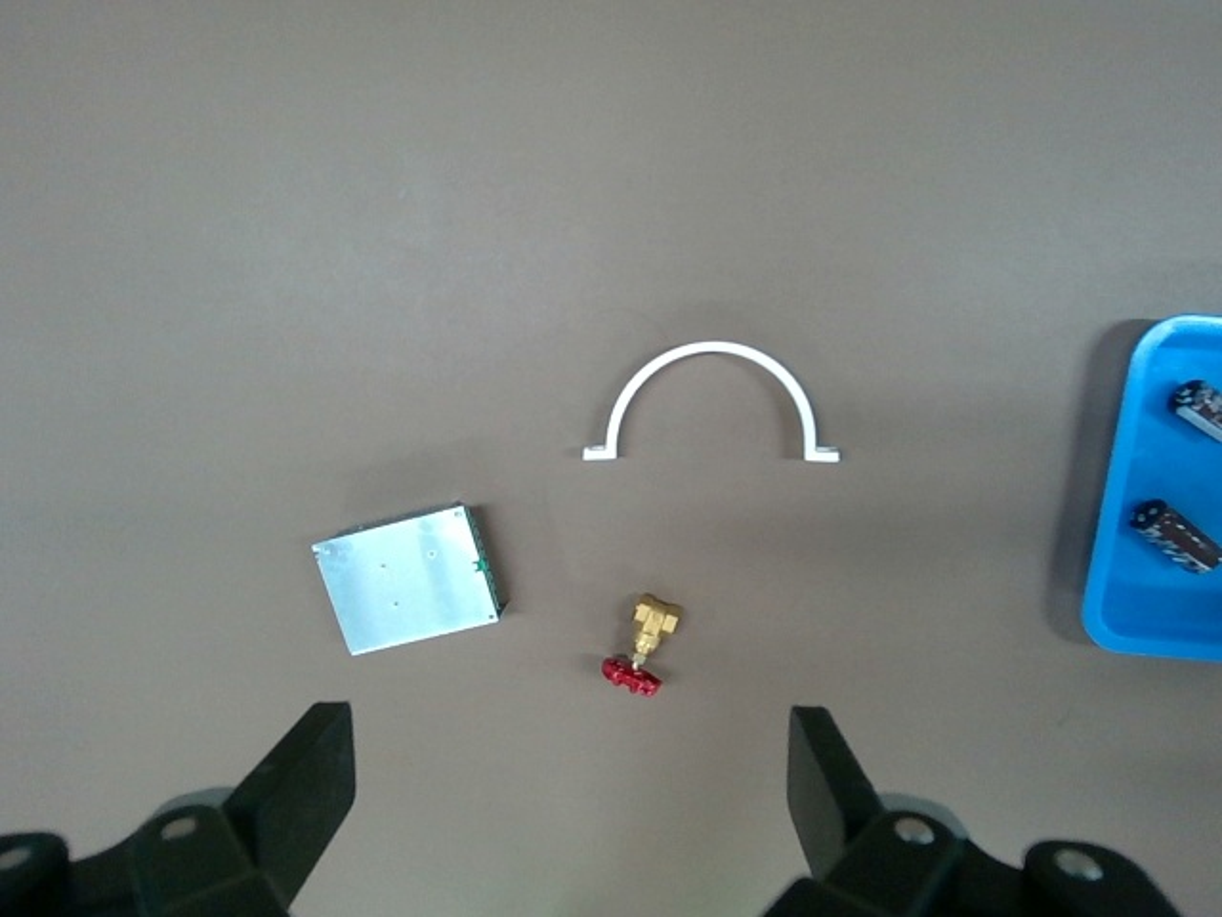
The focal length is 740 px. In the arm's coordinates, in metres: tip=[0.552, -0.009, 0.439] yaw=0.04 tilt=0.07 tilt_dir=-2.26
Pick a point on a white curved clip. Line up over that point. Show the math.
White curved clip: pixel (596, 453)
Going straight down, the gripper lands at: (630, 466)
Offset right in the picture ≈ -0.025 m
Offset up in the picture ≈ 0.014 m
Picture right, in the arm's axes = (cos(yaw), sin(yaw)) = (cos(0.04), sin(0.04)) = (0.999, 0.040)
Picture up, in the arm's axes = (-sin(yaw), cos(yaw)) = (-0.040, 0.999)
Move = offset right × picture right + offset up × picture up = -0.025 × (0.999, 0.040) + 0.014 × (-0.040, 0.999) = (-0.026, 0.013) m
Goal = tip + move = (0.552, -0.009) + (-0.026, 0.013) = (0.526, 0.004) m
Length of the move = √((-0.026)² + 0.013²) = 0.029 m
Lined up to begin with (within 0.02 m)? 0.029 ≥ 0.02, so no
